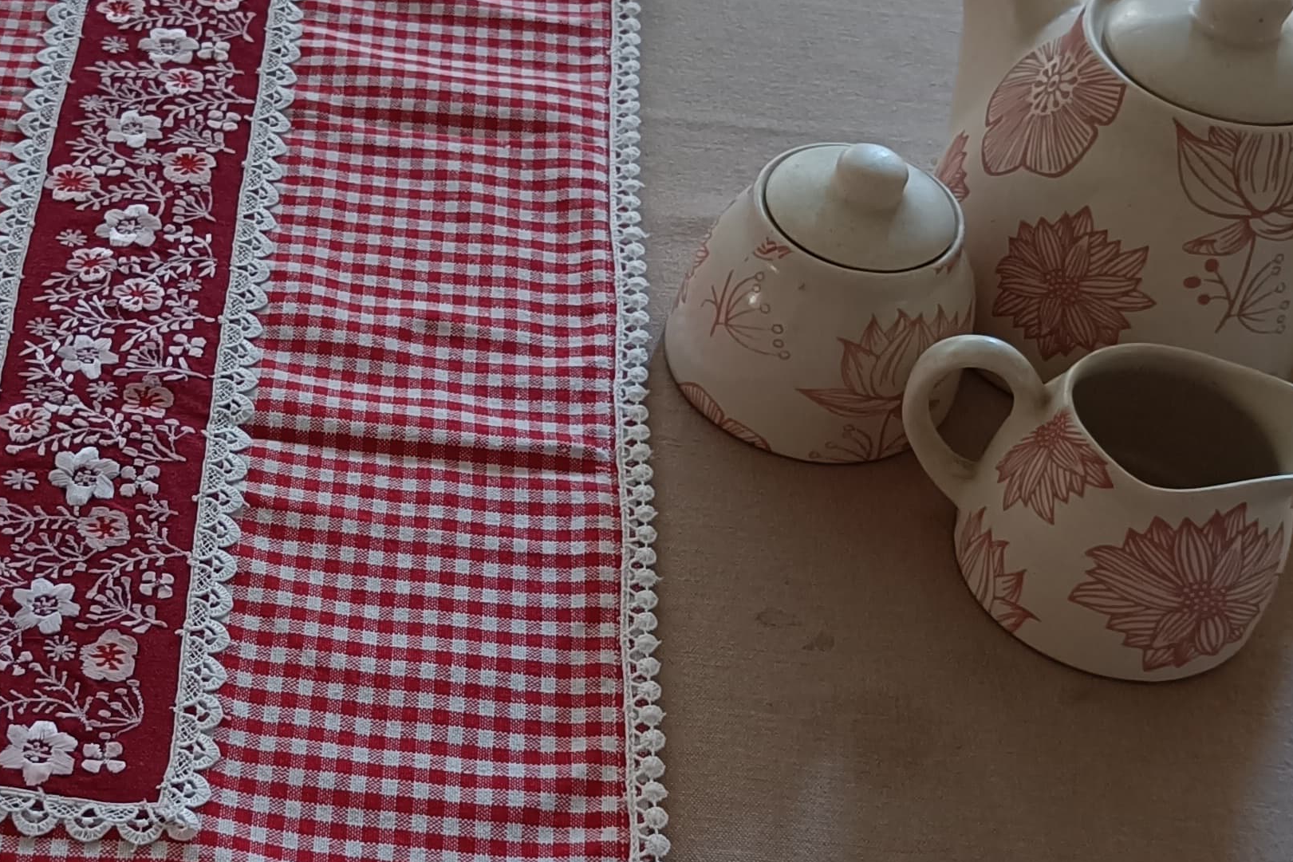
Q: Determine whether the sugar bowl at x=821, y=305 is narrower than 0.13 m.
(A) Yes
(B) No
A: A
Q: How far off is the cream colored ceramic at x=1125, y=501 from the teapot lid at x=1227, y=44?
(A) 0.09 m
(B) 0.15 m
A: B
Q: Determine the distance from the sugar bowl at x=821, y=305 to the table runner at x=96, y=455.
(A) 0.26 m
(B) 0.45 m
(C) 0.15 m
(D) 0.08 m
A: A
